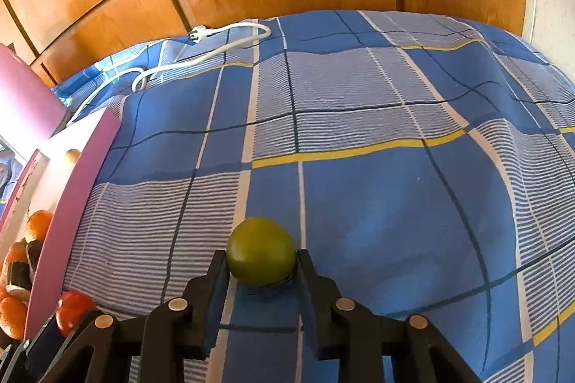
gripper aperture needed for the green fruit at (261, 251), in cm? 3.2 cm
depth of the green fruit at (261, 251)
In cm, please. 10.6 cm
